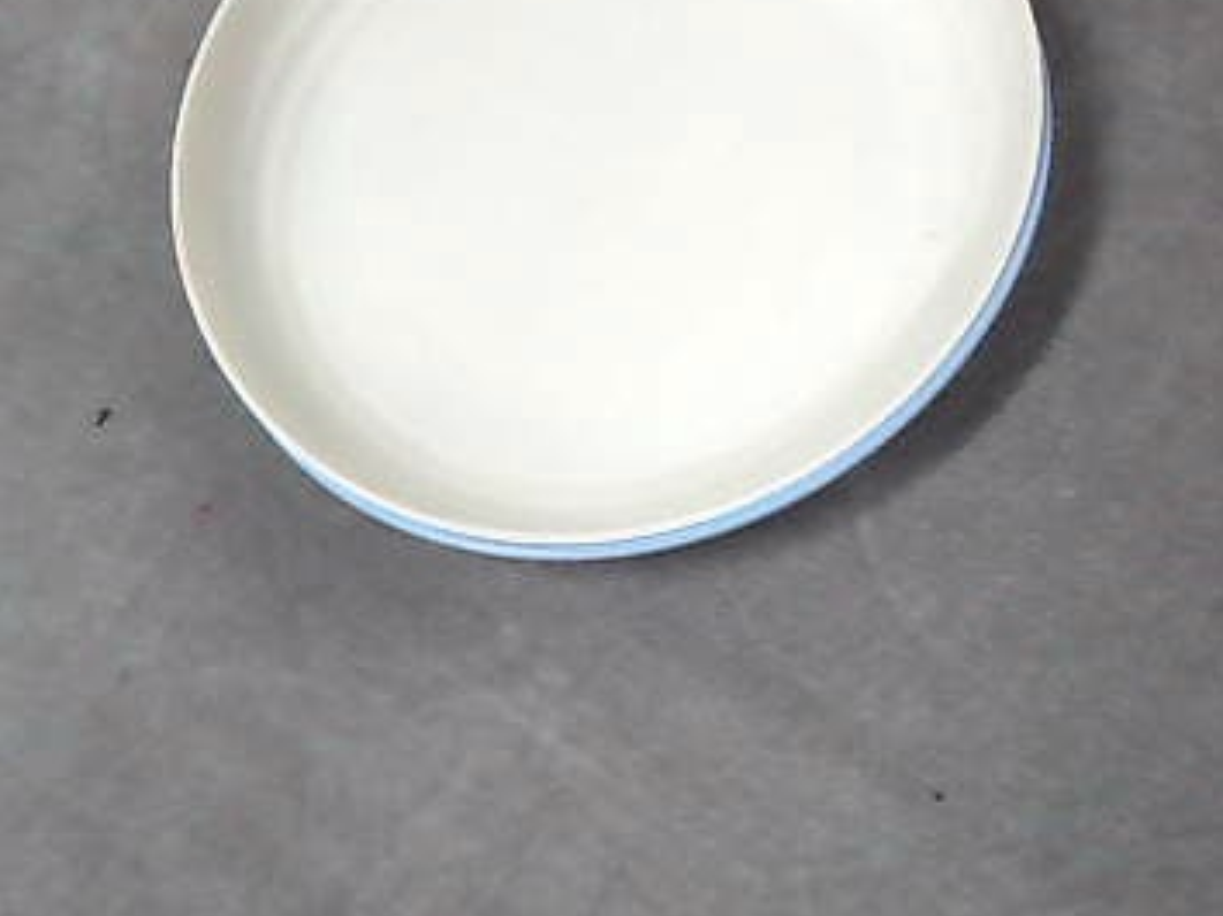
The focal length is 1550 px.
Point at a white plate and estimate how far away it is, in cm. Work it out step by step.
Location: (606, 191)
Opposite edges: (174, 210), (1034, 210)
Size in the image = 1034 - 174 = 860 px
Actual size ~ 20.3 cm
Distance from the camera = focal length * actual size / size in the image = 1550 * 20.3 / 860 = 36.6 cm
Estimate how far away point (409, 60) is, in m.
0.414
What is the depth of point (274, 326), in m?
0.389
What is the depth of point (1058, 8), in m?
0.378
